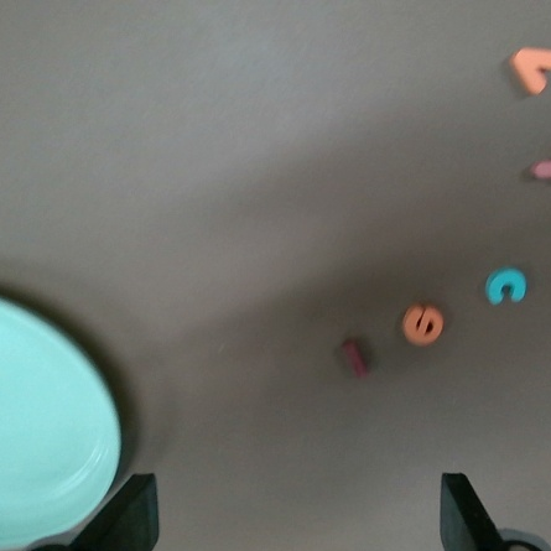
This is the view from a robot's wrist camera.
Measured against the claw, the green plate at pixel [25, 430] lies left.
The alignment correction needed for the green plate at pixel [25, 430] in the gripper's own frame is 7.9 in left and 1.6 in down.
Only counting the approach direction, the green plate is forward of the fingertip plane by 6.4 in.
